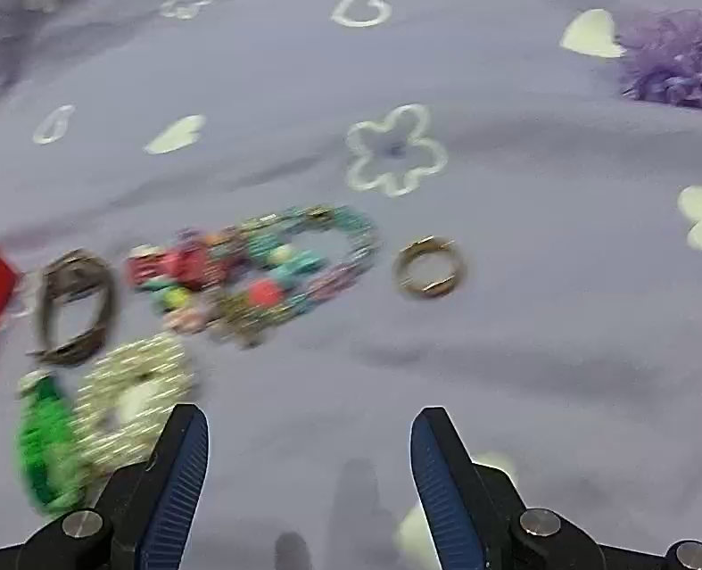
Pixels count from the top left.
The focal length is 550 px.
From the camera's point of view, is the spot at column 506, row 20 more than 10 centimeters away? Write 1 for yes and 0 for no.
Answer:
1
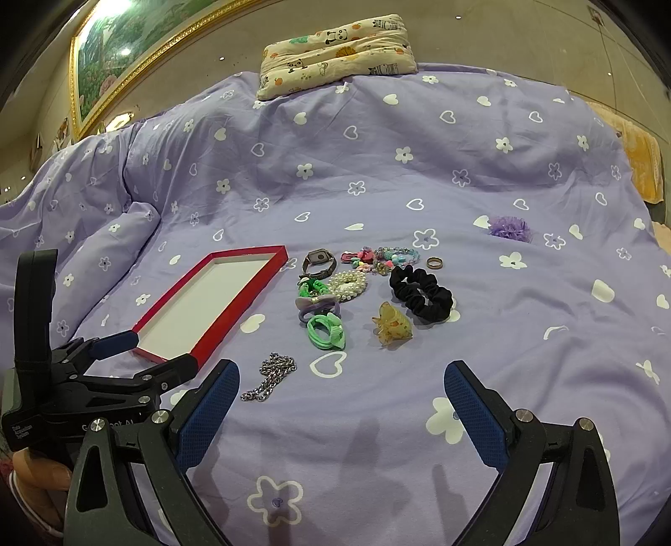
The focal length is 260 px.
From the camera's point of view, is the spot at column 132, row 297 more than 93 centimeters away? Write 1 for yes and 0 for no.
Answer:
0
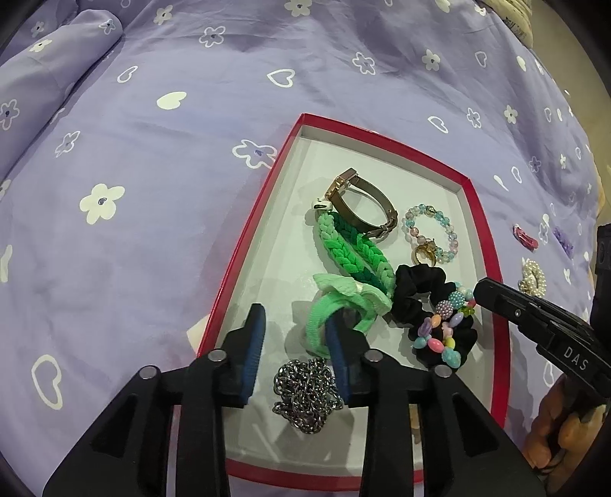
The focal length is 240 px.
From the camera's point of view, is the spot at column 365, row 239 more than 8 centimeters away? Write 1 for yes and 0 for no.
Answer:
1
